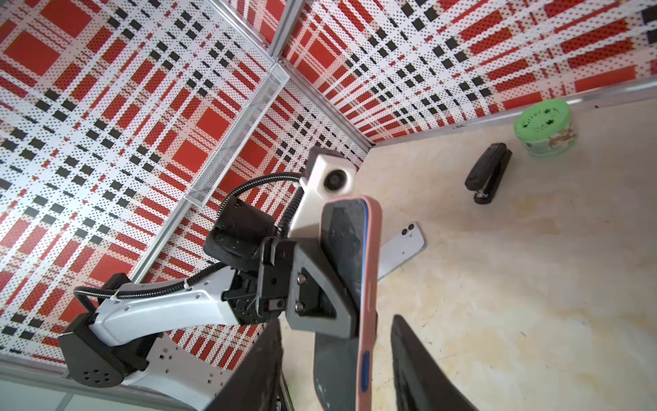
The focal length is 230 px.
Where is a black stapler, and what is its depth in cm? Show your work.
Location: (482, 182)
Opposite edges: (474, 166), (501, 178)
Span in pixels = sqrt((501 - 474)^2 + (178 - 166)^2) = 30 px
Physical span: about 5.3 cm
Depth = focal length * physical span / span in pixels = 230 * 5.3 / 30 = 40.6 cm
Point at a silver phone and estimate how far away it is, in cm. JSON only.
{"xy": [404, 246], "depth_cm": 49.2}
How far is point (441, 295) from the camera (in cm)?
38.4
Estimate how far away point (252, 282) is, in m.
0.293
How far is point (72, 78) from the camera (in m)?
0.569
